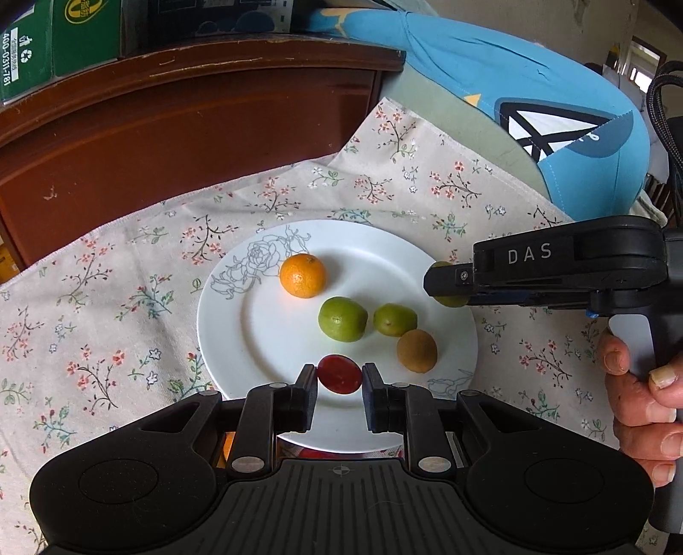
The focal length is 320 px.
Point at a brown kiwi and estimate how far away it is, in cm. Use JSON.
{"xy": [417, 350], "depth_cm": 19.5}
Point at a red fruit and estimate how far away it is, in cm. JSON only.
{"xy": [339, 375], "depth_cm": 14.0}
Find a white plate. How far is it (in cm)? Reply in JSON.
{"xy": [222, 324], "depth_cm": 19.9}
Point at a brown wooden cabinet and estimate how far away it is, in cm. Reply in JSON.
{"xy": [170, 141], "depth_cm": 23.5}
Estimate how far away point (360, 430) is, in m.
0.168
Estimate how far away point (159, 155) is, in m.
0.238
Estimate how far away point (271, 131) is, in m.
0.297
